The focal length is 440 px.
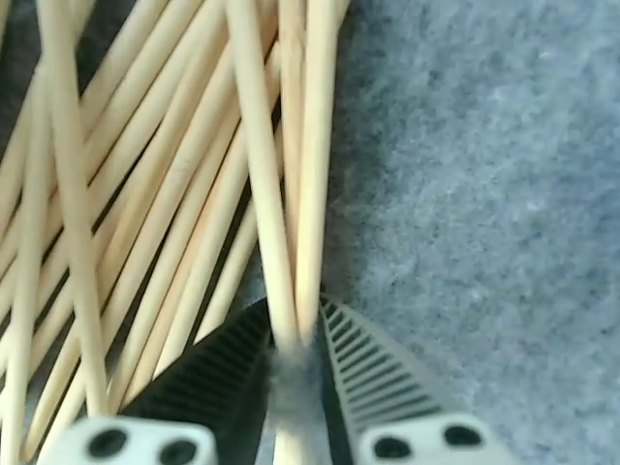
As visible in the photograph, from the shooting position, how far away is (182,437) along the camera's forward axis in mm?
74

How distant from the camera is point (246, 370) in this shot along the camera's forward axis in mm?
98

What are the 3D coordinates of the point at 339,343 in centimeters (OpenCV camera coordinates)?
(0.7, 2.6, 10.4)

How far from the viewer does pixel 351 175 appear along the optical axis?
4.31 inches

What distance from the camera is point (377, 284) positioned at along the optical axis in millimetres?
121

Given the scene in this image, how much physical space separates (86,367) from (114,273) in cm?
2.7

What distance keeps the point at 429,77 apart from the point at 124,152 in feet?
0.244

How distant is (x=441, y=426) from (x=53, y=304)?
0.348 feet

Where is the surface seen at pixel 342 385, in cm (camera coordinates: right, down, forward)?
(0.7, 3.2, 9.2)

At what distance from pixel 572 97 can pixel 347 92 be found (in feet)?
0.163

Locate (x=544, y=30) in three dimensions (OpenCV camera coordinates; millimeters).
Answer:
(50, -43, 92)

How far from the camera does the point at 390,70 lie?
99 mm

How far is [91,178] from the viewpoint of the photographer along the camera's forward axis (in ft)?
0.358

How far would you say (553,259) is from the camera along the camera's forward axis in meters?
0.112

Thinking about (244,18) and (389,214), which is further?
(389,214)

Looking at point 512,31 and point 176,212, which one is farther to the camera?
point 176,212

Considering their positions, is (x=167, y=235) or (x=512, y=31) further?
(x=167, y=235)

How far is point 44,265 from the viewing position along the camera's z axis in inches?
4.63

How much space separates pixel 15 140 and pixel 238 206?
5.6 centimetres

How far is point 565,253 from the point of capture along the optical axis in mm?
111

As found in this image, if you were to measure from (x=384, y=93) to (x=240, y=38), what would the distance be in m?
0.034
